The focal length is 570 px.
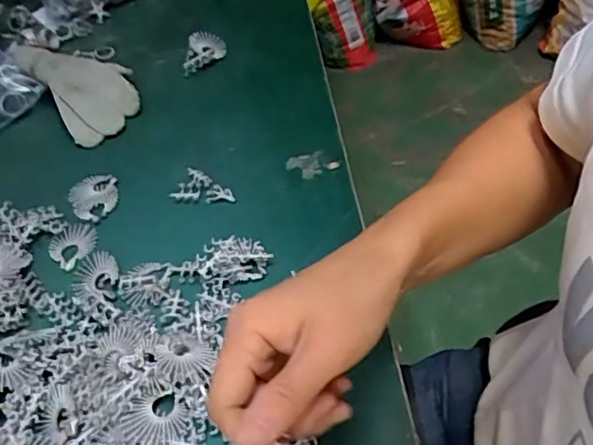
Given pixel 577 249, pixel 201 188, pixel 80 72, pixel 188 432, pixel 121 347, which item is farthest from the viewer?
pixel 80 72

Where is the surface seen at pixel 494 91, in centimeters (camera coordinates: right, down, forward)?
(65.2, -43.1, 187.0)

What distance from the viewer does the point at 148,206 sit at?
1.643 ft

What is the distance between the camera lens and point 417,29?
1.872 m

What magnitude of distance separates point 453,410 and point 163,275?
0.258 m

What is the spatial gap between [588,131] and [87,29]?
23.76 inches

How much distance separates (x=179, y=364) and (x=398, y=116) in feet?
4.759

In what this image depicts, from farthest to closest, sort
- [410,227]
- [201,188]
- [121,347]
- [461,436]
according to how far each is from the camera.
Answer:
[201,188], [461,436], [121,347], [410,227]

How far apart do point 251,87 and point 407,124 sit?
1185 mm

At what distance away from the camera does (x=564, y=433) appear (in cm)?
25.4

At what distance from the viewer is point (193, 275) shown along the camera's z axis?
0.442 metres

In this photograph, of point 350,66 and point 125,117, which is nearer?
point 125,117

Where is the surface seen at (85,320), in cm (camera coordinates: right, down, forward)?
(-15.8, 7.3, 42.2)

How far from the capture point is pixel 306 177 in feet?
1.638

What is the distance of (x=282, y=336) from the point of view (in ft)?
0.808

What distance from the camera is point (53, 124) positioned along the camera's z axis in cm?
56.9

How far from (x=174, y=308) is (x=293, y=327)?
0.197 m

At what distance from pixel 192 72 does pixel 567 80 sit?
394 mm

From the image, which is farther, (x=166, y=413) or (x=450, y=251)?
(x=166, y=413)

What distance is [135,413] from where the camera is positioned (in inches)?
14.20

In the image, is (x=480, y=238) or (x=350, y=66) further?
(x=350, y=66)

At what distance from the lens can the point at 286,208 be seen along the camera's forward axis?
0.479 m

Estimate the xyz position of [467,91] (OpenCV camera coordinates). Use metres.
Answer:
(0.555, -0.426, 1.845)
